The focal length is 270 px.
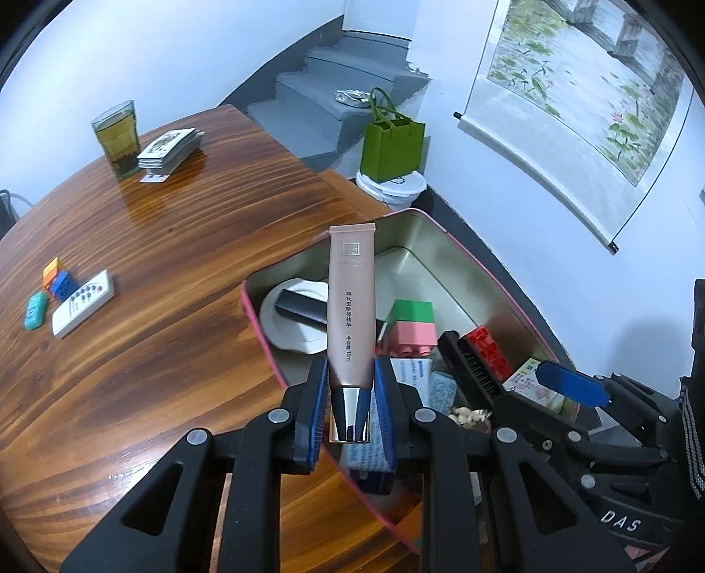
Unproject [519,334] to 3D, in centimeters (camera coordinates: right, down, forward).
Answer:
(14.9, 3.4, 19.8)

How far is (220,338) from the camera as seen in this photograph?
0.695 ft

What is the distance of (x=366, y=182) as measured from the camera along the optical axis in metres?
1.094

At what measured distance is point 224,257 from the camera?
25.9cm

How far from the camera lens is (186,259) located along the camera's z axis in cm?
25.2

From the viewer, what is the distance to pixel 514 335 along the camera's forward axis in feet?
0.665

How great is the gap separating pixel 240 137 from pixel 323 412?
500 mm

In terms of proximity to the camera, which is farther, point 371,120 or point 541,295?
point 371,120

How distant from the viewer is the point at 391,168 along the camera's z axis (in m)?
1.061

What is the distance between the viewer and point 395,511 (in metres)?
0.147

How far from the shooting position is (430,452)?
0.063 m

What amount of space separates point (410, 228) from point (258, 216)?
0.172 metres

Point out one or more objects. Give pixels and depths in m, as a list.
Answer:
- pink-rimmed tin box (445, 233): 0.227 m
- table (154, 273): 0.238 m
- pink cosmetic tube (352, 308): 0.132 m

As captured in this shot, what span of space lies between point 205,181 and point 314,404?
1.219ft

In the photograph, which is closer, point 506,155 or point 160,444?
point 160,444

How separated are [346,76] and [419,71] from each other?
1.298ft

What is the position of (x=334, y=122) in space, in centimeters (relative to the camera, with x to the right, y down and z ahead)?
(-5.9, -77.3, 103.4)

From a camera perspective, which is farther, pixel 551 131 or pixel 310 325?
pixel 551 131
